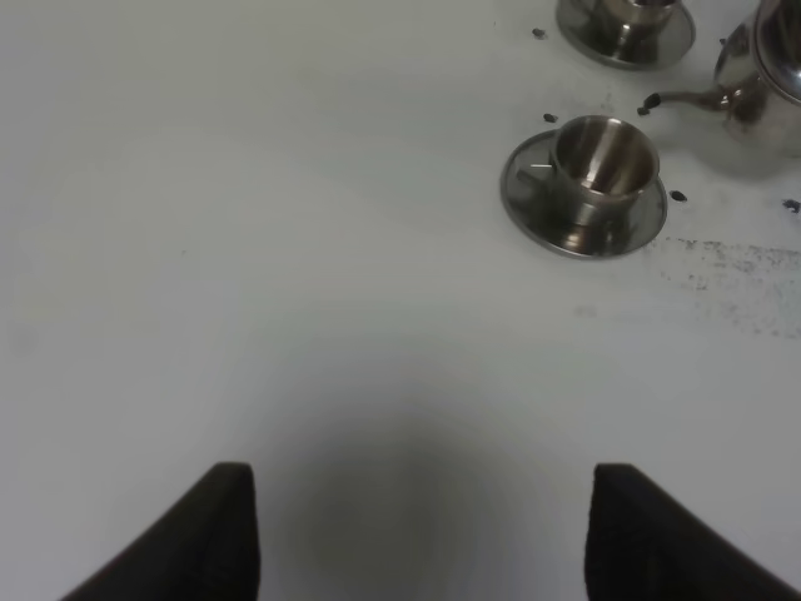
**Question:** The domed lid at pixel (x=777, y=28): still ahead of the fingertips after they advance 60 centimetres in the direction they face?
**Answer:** No.

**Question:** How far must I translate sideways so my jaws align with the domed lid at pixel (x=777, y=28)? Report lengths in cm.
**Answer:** right: 17.5

